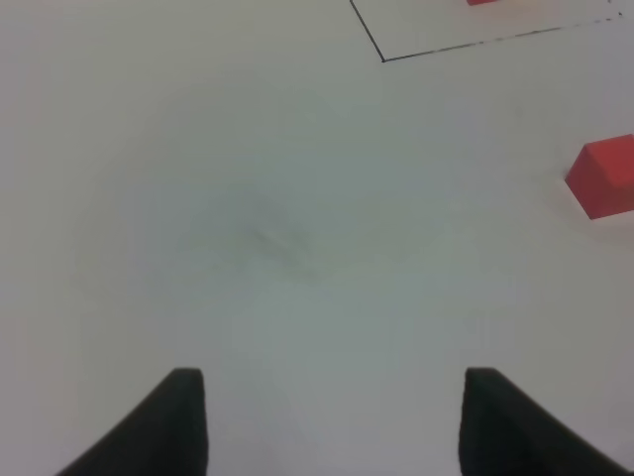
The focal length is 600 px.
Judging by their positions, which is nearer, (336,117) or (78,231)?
(78,231)

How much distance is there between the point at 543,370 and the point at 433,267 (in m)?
0.10

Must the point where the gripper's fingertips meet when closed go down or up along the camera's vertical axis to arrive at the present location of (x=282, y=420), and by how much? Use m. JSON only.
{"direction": "down", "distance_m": 0.073}

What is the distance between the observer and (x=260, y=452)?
0.34 m

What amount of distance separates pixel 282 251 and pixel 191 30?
0.850 ft

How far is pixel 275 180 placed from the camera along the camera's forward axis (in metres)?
0.45

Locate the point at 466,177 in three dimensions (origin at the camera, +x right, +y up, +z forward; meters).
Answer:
(0.110, 0.050, 0.461)

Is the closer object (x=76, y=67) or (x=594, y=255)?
(x=594, y=255)

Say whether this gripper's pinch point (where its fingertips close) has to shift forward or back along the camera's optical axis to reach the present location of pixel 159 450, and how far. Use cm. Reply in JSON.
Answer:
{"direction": "back", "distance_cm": 3.2}

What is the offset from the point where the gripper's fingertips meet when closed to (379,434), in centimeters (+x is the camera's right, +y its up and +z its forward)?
(2.9, -8.0, 22.1)

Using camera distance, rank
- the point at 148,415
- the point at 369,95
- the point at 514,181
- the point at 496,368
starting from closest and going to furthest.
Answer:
the point at 148,415, the point at 496,368, the point at 514,181, the point at 369,95

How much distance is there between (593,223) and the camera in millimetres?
439

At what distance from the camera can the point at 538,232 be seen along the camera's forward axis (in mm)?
433

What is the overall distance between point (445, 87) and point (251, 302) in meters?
0.26

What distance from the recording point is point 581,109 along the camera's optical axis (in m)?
0.51

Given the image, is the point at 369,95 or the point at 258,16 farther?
the point at 258,16

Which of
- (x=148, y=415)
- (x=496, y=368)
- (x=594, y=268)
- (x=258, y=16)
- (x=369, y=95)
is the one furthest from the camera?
(x=258, y=16)

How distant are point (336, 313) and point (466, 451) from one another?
0.27 meters

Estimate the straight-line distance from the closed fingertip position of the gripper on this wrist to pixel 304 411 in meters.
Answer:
0.24

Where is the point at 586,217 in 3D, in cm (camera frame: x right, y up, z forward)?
(19.3, 1.8, 44.2)

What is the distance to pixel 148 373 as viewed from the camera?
0.36 m

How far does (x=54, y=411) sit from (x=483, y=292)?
0.898 ft

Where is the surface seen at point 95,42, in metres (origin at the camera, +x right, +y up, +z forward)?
(-0.201, 0.177, 0.538)

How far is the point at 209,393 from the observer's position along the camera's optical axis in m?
0.35

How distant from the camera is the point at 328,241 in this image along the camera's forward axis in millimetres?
422

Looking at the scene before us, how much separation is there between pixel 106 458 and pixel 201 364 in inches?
11.26

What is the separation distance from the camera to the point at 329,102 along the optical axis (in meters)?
0.50
